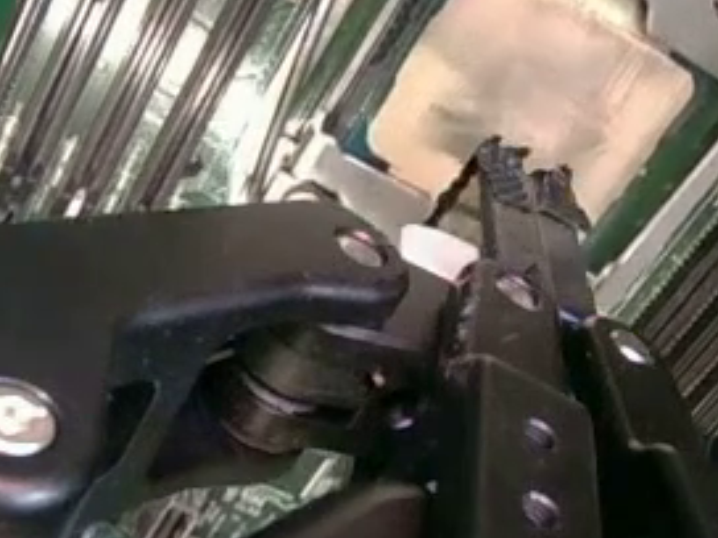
**Question:** how far away is point (310, 420) from the camera in this shot
(Unit: centimetres) Return JSON.
**Answer:** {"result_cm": 11.0}

**Question:** How far into the scene is point (17, 441), counting from the camera? (Unit: centimetres) Return JSON.
**Answer:** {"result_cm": 6.9}

**Question:** What distance separates point (339, 367) from point (333, 280)? (Unit: centimetres) Return JSON.
**Answer:** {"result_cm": 1.0}

